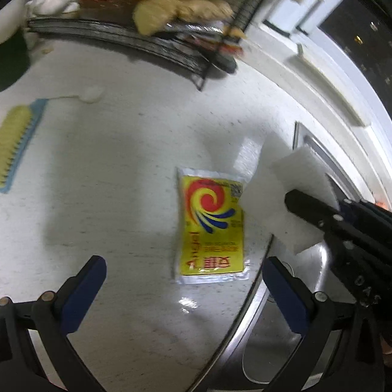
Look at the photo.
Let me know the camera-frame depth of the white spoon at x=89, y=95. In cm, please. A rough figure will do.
14 cm

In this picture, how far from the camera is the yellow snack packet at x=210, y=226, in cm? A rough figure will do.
15 cm

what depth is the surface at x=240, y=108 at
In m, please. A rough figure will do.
0.19 m

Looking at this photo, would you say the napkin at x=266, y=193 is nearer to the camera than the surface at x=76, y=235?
Nope

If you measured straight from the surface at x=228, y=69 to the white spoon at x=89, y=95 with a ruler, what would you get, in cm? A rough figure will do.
15 cm

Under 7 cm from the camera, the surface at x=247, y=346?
Nope

